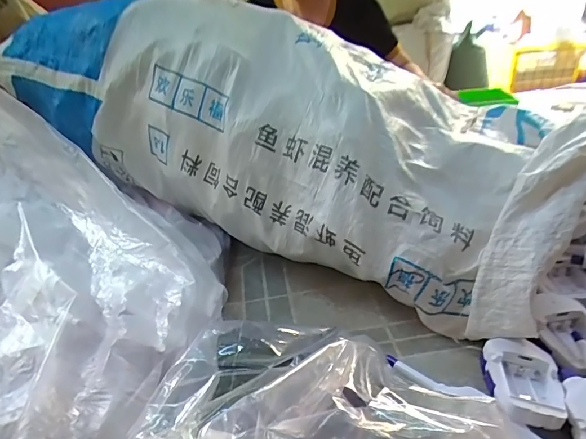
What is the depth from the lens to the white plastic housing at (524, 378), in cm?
39.8
